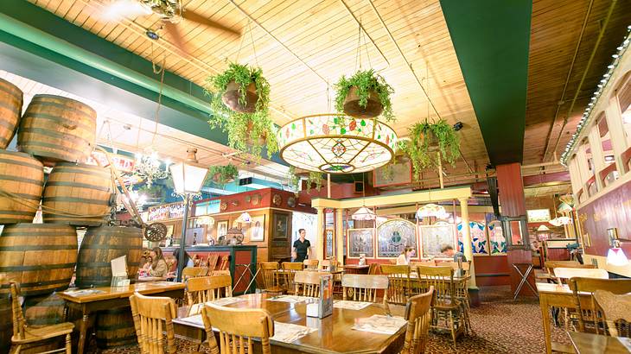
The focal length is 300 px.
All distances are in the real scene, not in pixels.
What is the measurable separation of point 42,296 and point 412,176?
8.85 meters

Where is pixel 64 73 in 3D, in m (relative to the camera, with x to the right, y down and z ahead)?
(-3.42, -1.41, 4.11)

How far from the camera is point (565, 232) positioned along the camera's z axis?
16.2 metres

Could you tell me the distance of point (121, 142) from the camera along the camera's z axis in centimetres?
795

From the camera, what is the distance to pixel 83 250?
346cm

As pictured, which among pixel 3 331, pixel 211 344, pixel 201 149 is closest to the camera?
pixel 211 344

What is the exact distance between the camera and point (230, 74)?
3463mm

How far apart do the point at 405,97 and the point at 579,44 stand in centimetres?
258

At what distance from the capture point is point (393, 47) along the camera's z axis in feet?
14.3

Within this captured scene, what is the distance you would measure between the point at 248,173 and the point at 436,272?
935 cm

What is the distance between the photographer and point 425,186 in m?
11.5

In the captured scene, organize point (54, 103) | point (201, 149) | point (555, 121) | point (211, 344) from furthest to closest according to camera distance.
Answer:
1. point (201, 149)
2. point (555, 121)
3. point (54, 103)
4. point (211, 344)

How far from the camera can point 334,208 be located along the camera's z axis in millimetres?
9500

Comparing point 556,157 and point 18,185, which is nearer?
point 18,185

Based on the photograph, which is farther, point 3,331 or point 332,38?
point 332,38

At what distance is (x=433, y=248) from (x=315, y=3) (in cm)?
776

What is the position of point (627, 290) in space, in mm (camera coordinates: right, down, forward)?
(2613, 950, 2525)

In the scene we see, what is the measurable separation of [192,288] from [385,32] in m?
3.84

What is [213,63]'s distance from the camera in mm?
4828

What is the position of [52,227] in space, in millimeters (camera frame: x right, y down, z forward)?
(-2679, 515, 3074)

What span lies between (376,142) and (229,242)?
5.41 m

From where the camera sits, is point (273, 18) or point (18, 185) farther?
point (273, 18)

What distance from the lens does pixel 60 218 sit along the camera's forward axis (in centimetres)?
323
